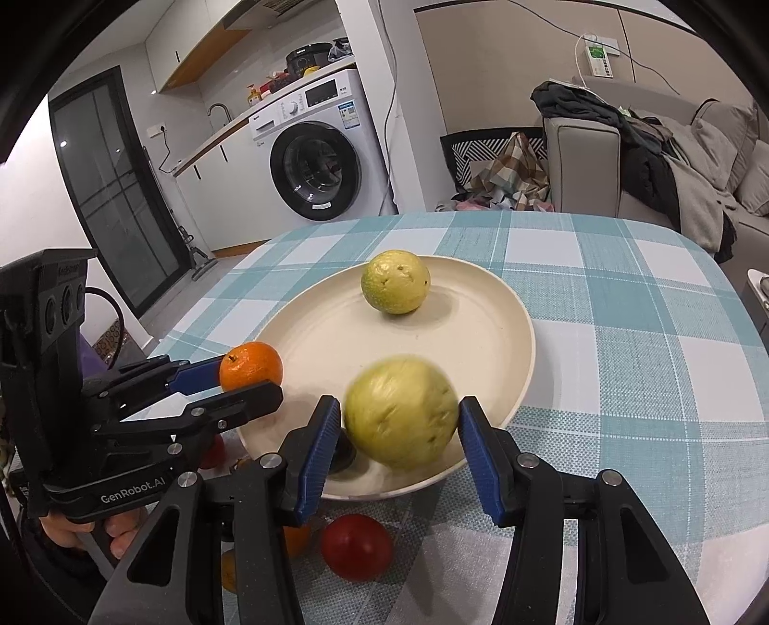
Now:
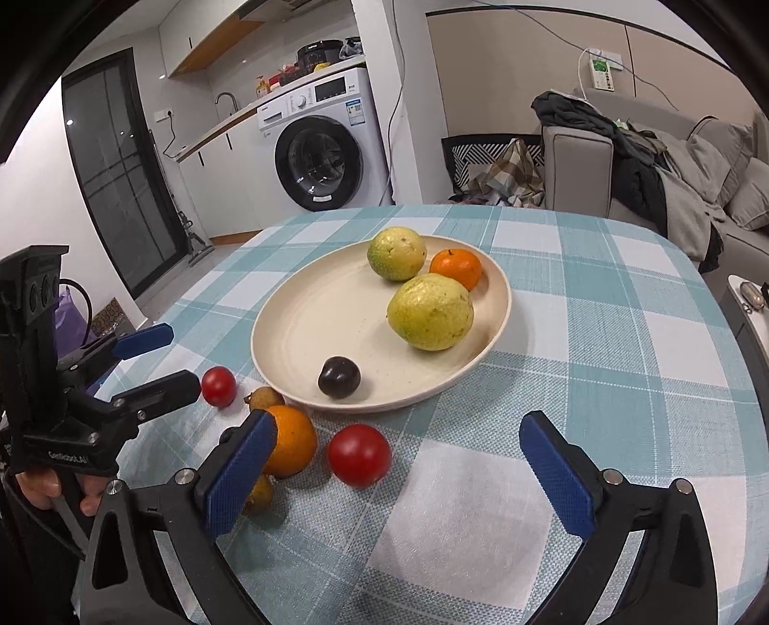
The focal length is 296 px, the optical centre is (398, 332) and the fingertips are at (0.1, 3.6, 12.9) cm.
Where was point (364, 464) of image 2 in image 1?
[362, 559]
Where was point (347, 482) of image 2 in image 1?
[343, 576]
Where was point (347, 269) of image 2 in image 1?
[339, 301]
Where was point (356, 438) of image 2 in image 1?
[352, 531]
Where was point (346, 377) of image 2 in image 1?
[340, 452]
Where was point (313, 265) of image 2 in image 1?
[303, 296]
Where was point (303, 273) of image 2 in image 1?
[293, 306]
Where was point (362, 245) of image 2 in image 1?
[356, 271]
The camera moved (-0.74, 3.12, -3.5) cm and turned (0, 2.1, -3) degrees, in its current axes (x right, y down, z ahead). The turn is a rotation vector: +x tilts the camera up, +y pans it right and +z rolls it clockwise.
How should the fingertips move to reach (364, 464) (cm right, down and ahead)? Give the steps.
Same point in image 1: (362, 559)
Lens distortion: too large to triangulate
Estimated depth ≈ 12.3 cm
Right of the camera ≈ -1.5 cm
Down from the camera ≈ 5.9 cm
From the fingertips = (right, down, depth) - fingertips = (-1.5, 5.9, 12.3) - (0.1, 3.6, 12.9) = (-1.6, 2.3, -0.6) cm
Between the fingers? no
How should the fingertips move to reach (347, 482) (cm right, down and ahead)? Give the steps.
Same point in image 1: (343, 576)
Lens distortion: too large to triangulate
Estimated depth ≈ 12.4 cm
Right of the camera ≈ -2.4 cm
Down from the camera ≈ 7.0 cm
From the fingertips = (right, down, depth) - fingertips = (-2.4, 7.0, 12.4) - (0.1, 3.6, 12.9) = (-2.5, 3.4, -0.5) cm
Between the fingers? no
